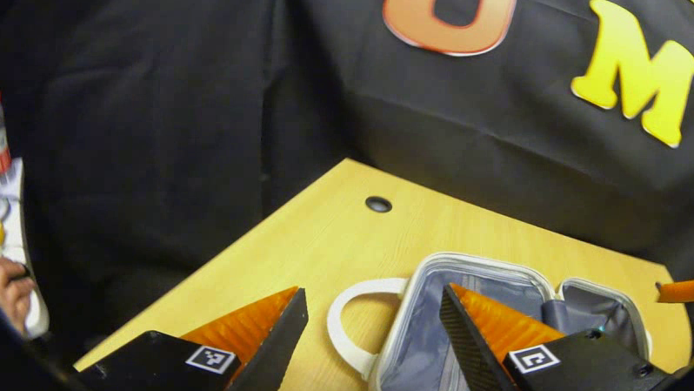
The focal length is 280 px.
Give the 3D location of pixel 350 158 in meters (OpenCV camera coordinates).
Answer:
(0.008, -0.094, 0.623)

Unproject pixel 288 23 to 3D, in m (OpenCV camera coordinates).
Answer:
(-0.141, -0.413, 0.477)

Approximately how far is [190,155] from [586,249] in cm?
89.9

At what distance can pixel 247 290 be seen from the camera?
274 mm

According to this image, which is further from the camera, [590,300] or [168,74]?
[168,74]

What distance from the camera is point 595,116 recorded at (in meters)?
0.352

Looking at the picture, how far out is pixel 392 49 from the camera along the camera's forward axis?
1.534ft

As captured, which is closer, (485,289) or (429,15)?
(485,289)

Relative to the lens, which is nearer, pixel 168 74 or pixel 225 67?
pixel 168 74

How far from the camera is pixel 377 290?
278 millimetres

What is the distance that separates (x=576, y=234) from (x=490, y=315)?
0.602 m

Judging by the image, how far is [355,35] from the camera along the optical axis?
47.5 centimetres

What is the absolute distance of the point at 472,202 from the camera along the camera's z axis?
546 millimetres

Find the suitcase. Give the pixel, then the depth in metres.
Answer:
(426,345), 0.223 metres

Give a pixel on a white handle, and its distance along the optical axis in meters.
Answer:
(336, 323), 0.237 meters

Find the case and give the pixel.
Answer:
(600, 310)

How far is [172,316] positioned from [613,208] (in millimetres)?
804

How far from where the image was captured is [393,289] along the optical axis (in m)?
0.279

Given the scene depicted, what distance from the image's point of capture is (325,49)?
501 mm

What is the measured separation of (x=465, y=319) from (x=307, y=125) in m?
0.584
